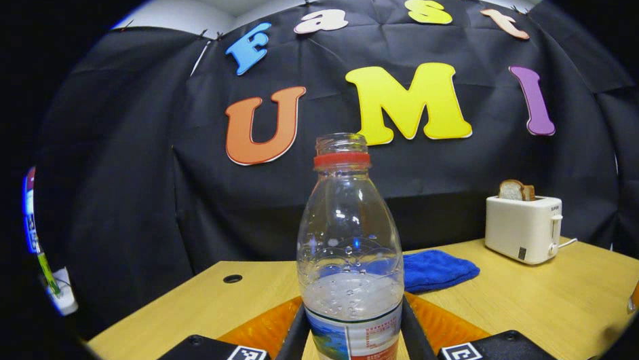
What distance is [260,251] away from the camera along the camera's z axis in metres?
0.615

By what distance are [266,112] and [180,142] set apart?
0.350 m

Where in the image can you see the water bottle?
(349, 265)

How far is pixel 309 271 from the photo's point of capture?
9.3cm

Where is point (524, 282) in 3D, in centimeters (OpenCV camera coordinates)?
(37.3, 20.4, 21.2)

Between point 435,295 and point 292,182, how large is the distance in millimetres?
463

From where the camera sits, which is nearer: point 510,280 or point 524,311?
point 524,311

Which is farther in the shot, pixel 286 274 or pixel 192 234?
pixel 192 234

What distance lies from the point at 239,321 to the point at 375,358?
304mm

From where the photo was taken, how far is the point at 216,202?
64.0 cm

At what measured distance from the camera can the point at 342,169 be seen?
0.098 m

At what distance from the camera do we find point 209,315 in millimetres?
284

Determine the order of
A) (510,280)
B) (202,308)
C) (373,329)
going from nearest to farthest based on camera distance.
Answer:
1. (373,329)
2. (510,280)
3. (202,308)

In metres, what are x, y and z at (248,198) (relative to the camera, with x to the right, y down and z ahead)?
(-0.211, 0.057, 0.609)

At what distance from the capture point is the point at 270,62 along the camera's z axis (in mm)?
674

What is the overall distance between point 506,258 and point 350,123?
22.58 inches

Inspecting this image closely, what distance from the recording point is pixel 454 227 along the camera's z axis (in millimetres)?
501

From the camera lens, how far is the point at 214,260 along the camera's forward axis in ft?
2.133
